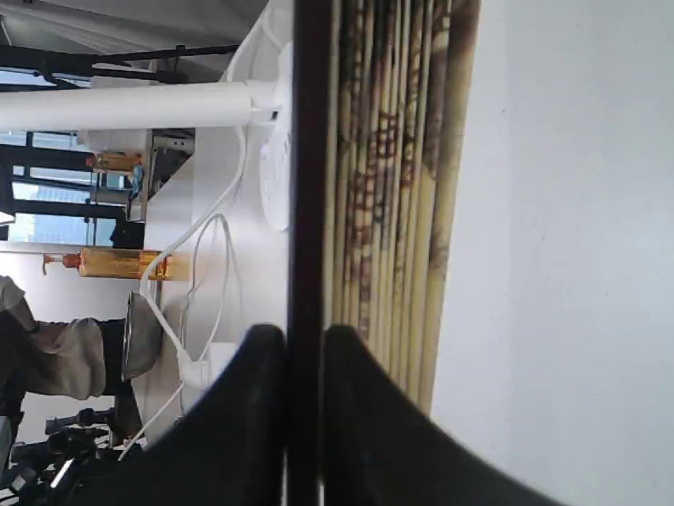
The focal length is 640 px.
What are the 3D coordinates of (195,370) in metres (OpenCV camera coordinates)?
(-0.156, 0.129, 0.701)

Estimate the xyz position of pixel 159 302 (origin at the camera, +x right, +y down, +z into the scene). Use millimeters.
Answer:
(-410, 114, 1450)

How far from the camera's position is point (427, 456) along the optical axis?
0.239ft

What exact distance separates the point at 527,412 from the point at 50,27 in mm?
2536

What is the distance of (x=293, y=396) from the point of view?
0.115m

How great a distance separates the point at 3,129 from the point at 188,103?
0.395 feet

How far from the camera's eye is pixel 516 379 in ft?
0.809

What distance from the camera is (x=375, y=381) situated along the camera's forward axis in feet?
0.304

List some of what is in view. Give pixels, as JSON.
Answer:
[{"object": "pleats", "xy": [399, 176]}]

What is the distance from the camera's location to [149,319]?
1482 mm

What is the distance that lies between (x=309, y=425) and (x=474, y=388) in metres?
0.170

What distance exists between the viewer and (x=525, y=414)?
242 mm

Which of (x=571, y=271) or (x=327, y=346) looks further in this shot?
(x=571, y=271)

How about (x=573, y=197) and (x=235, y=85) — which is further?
(x=235, y=85)

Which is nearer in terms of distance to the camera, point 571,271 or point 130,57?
point 571,271

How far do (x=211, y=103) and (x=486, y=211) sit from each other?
0.249 m

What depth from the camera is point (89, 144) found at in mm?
2585

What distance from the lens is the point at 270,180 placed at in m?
0.480
